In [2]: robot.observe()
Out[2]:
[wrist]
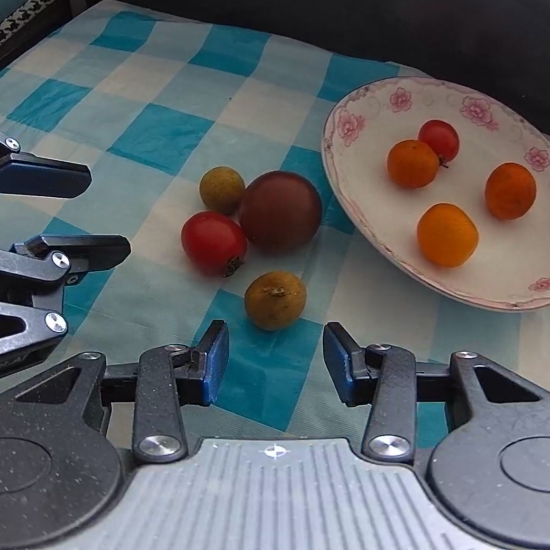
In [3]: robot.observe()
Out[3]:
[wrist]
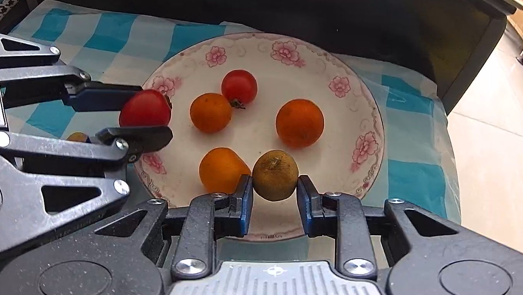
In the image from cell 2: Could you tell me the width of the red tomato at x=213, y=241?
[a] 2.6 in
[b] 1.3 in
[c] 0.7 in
b
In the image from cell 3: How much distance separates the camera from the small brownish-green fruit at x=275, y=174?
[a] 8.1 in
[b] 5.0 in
b
